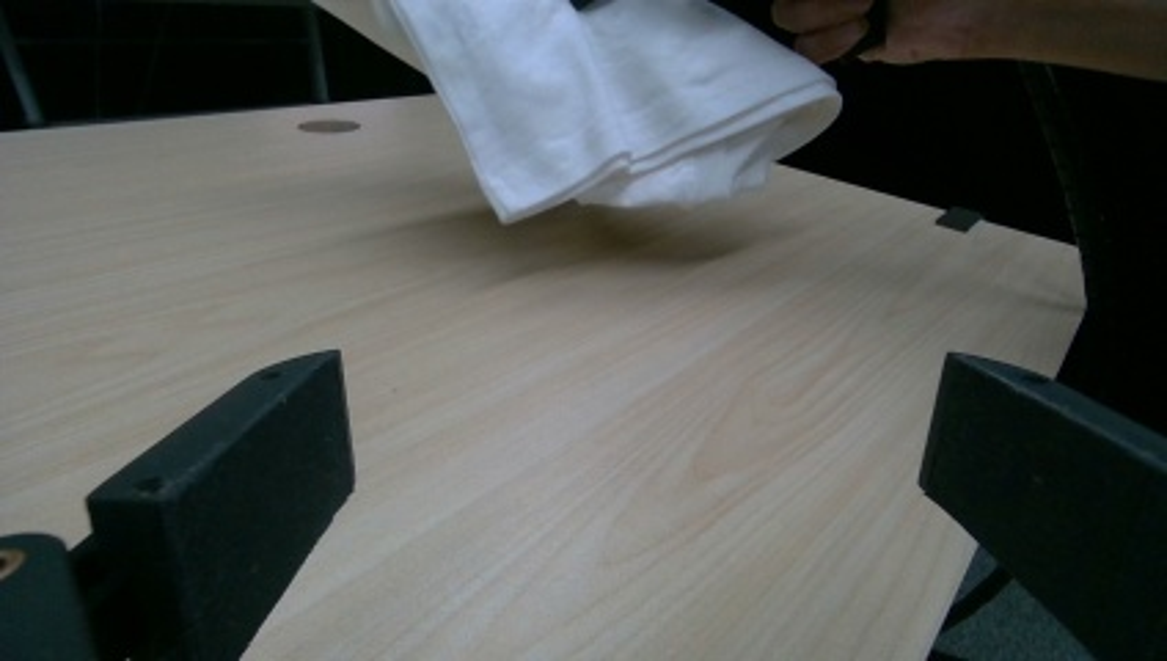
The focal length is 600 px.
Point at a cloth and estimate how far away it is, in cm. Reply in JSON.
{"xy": [628, 103], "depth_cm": 28.1}
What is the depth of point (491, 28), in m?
0.276
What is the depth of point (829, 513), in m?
0.171
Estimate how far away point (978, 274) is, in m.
0.327
